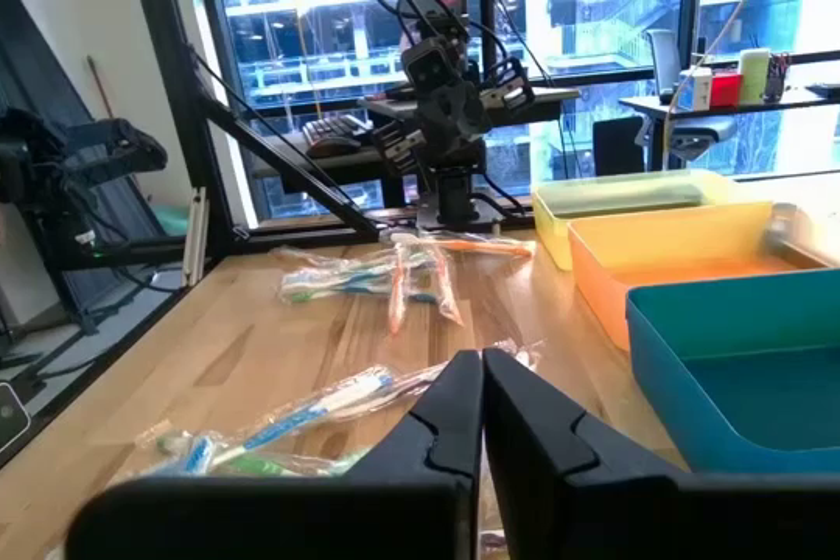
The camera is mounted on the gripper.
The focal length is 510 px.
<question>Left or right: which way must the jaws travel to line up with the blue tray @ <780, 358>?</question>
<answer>Right</answer>
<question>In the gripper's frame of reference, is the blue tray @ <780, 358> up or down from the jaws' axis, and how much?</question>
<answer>5.6 in down</answer>
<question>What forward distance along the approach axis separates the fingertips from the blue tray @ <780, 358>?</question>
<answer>Around 10.1 in</answer>
